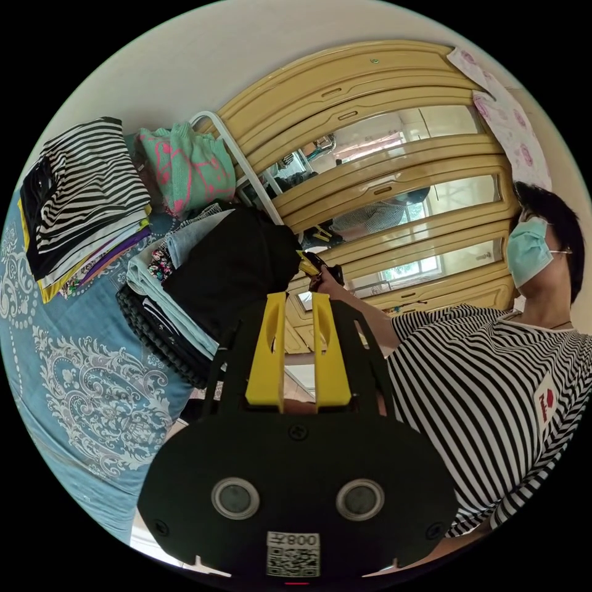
Camera distance of the spot at pixel column 351, row 375?

The depth at the spot at pixel column 351, row 375 is 70 millimeters.

In terms of distance from the camera, does the spot at pixel column 224, row 177 exceed the spot at pixel column 354, row 381? Return a boolean.

True

What depth does the camera see the spot at pixel column 237, row 398 at?

The photo places the spot at pixel column 237, row 398 at a depth of 61 millimeters.

Measure how far the spot at pixel column 382, row 441 and the spot at pixel column 201, row 256 are from each other.

Straight-line distance, the spot at pixel column 382, row 441 to the spot at pixel column 201, row 256: 320 millimeters.

